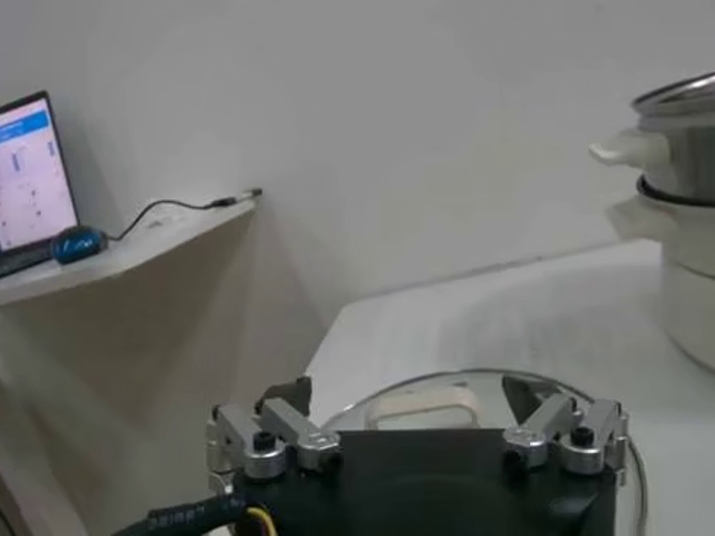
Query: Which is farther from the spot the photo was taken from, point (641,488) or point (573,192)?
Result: Point (573,192).
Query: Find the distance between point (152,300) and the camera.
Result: 0.871 m.
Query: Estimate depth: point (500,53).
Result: 0.660 m.
